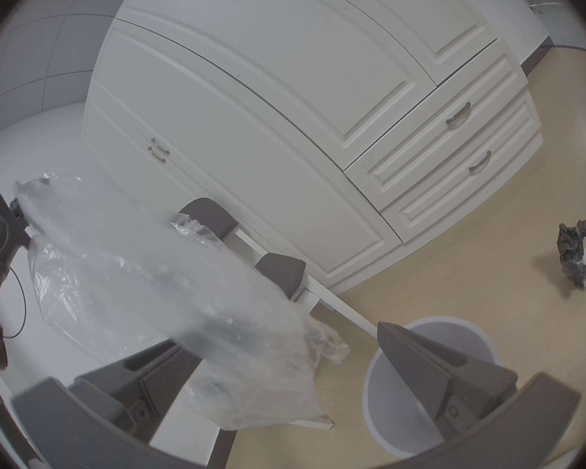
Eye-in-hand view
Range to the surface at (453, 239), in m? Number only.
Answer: 0.514
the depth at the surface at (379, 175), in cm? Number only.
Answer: 50.1
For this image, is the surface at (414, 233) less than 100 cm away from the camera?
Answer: Yep.
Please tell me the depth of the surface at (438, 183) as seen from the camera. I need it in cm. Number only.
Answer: 47.6
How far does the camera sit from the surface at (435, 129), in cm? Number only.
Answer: 38.2
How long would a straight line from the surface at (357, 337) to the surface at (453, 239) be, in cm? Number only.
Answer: 50.4
